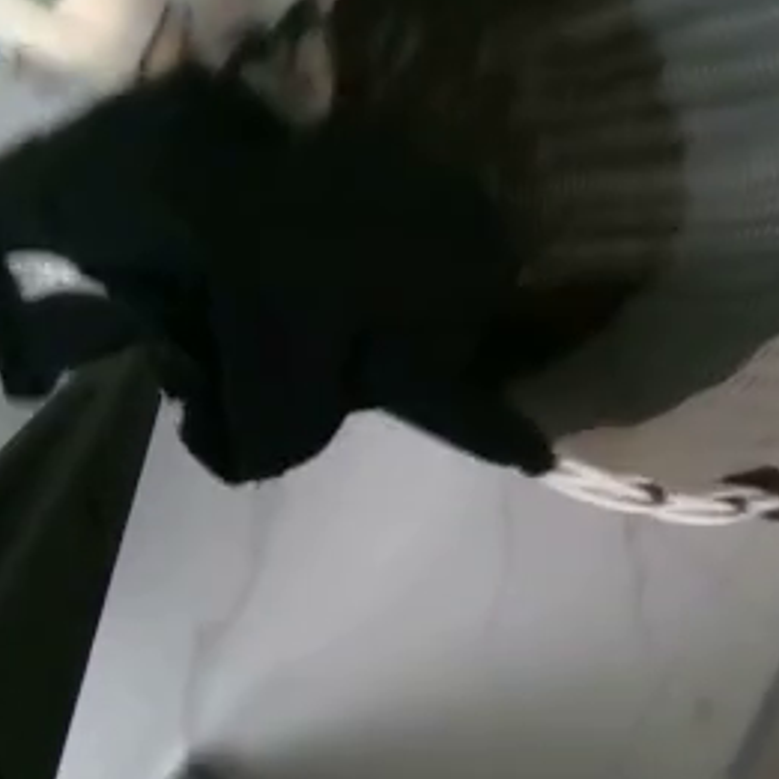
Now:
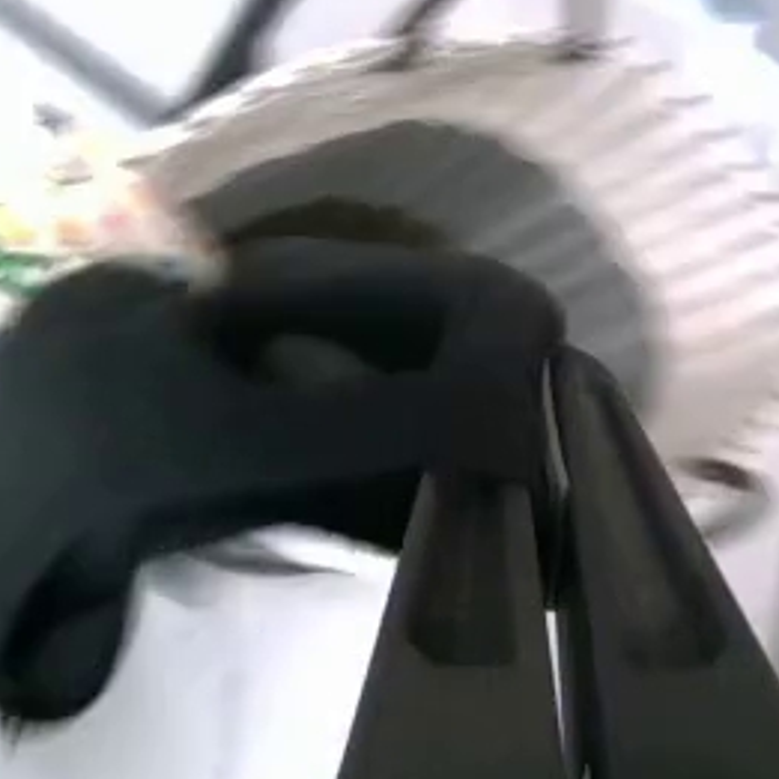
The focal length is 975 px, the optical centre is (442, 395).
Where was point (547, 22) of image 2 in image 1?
out of view
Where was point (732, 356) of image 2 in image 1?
out of view
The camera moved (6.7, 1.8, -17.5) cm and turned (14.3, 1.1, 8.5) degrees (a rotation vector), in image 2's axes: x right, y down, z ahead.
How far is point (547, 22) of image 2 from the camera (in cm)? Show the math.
Match in image 1: out of view, so can't triangulate
Depth ≈ 119.8 cm
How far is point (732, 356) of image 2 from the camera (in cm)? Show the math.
Match in image 1: out of view, so can't triangulate
Depth ≈ 74.1 cm
